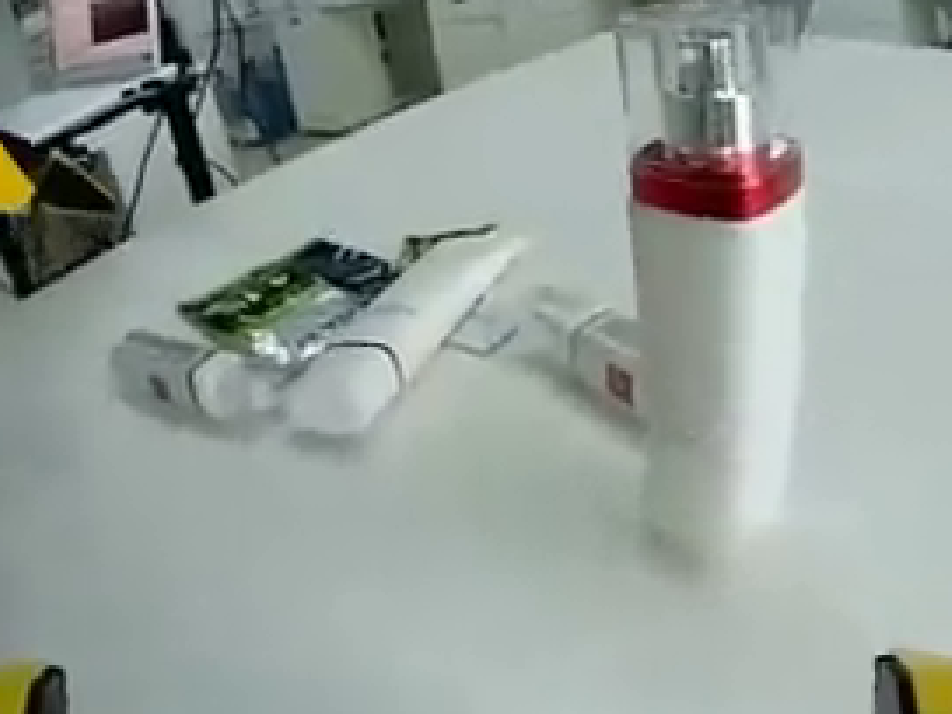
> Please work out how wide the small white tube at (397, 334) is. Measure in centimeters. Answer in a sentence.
The width of the small white tube at (397, 334) is 4.1 cm.
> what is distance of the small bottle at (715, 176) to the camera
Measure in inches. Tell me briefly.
The small bottle at (715, 176) sits 6.4 in from the camera.
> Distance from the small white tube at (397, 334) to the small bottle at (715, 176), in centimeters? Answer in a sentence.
The real-world distance between the small bottle at (715, 176) and the small white tube at (397, 334) is approximately 20.0 cm.
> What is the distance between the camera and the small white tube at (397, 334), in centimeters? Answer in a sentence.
From where the picture was taken, the small white tube at (397, 334) is about 33.8 cm away.
